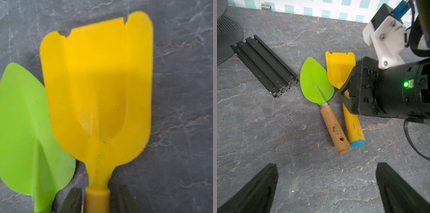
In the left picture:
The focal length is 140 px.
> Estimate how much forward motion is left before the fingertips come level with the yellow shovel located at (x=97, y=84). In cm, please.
Roughly 3.1 cm ahead of the tips.
